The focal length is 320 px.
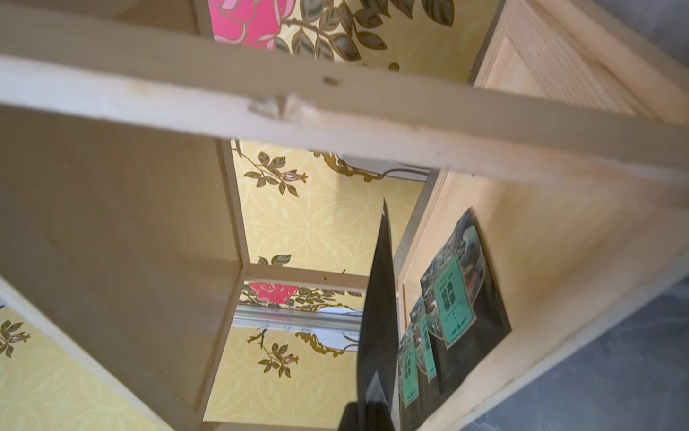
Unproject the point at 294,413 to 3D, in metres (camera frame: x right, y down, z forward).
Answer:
(-0.110, 0.410, 0.689)

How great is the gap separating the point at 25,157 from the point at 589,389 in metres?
0.22

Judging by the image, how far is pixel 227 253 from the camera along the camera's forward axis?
313 mm

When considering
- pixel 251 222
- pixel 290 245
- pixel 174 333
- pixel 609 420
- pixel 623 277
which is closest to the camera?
pixel 623 277

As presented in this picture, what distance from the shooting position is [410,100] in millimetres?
61

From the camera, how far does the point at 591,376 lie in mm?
126

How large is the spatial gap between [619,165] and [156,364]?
0.745 ft

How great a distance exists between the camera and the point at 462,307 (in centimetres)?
19.8

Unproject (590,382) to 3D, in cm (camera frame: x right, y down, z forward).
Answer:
(10.4, 6.5, 12.5)

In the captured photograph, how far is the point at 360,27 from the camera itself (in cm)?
33.0

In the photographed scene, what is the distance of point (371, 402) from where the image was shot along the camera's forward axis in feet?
0.29

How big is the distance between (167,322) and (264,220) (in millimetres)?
364

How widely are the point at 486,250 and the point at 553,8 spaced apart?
0.12 m

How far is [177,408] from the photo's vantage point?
0.22 metres

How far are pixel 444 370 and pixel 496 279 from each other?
0.07 metres

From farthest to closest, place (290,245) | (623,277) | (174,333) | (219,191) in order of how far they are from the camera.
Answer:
(290,245)
(219,191)
(174,333)
(623,277)

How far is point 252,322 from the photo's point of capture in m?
0.78

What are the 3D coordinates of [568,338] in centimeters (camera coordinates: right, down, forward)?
(8.3, 4.2, 11.1)

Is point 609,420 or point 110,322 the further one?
point 110,322

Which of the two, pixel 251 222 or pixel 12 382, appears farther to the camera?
pixel 12 382

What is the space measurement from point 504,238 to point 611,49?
0.293ft

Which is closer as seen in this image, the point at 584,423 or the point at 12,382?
the point at 584,423

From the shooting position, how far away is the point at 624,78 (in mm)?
110
